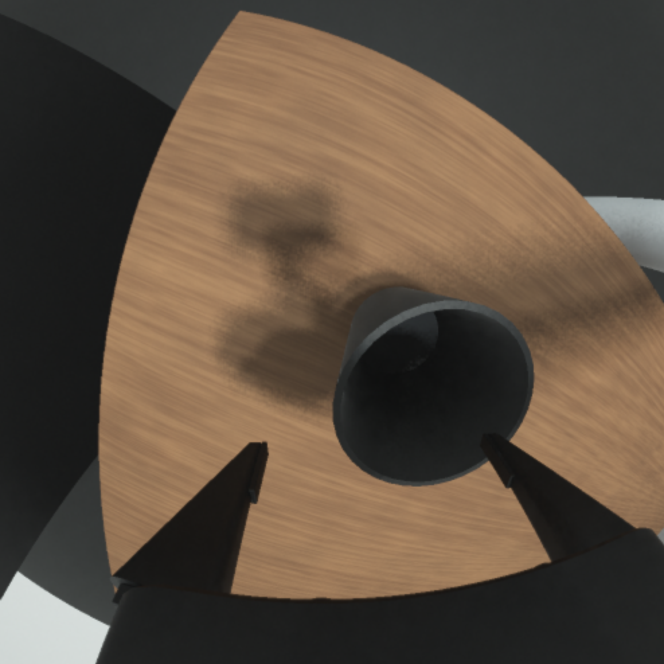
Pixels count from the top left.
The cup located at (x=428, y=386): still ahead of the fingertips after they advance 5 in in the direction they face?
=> no
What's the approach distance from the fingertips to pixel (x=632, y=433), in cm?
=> 11.8 cm
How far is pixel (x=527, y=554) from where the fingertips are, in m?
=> 0.421 m
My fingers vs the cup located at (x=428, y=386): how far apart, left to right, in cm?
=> right 4.4 cm
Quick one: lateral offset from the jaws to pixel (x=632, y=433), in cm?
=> right 33.6 cm
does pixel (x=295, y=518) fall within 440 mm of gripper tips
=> yes
